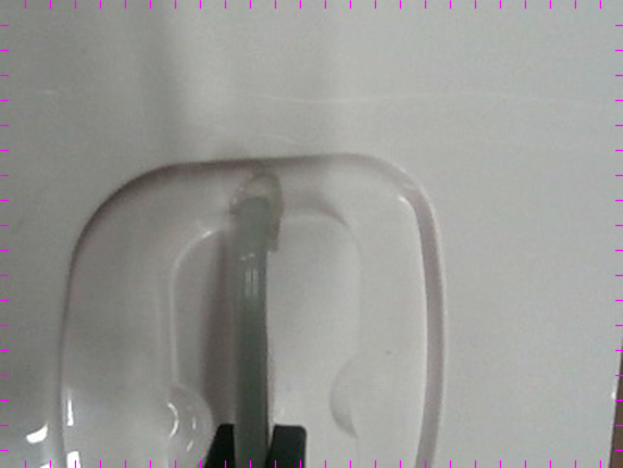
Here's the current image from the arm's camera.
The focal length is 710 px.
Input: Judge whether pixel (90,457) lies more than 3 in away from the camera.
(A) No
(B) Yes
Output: B
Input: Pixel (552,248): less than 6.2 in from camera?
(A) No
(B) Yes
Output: A
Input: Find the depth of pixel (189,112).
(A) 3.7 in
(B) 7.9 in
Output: B
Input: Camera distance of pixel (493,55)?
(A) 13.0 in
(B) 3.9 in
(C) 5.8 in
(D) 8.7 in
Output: D
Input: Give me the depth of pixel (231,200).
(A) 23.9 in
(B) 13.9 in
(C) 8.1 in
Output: C
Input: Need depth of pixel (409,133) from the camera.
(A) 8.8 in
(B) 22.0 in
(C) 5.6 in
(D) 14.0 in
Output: A
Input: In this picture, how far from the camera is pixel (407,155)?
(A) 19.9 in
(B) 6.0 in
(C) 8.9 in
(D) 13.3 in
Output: C
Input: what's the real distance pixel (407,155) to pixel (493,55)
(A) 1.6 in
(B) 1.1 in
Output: A
